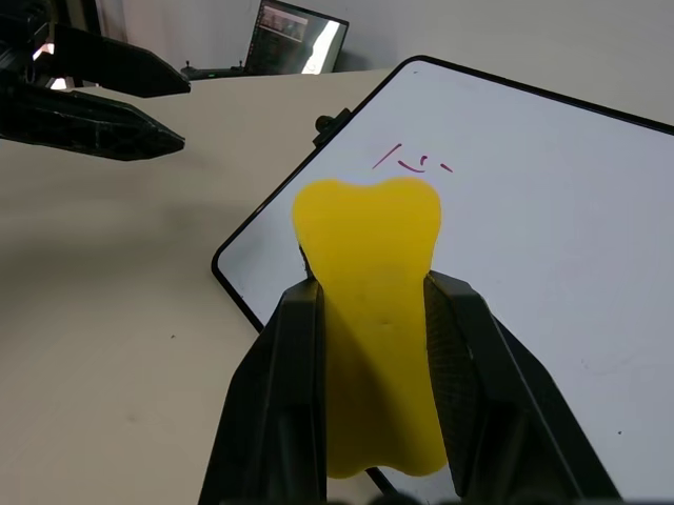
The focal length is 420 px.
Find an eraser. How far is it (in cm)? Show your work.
Pixel: (369, 317)
Edge pixels: (365, 185), (372, 466)
Size in pixels = √((372 - 365)² + (466 - 185)²) = 281 px
True size ≈ 6.3 cm
Distance = focal length · true size / size in pixels = 420 · 6.3 / 281 = 9.4 cm
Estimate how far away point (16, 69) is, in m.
0.17
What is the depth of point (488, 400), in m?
0.06
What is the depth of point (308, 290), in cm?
9.1
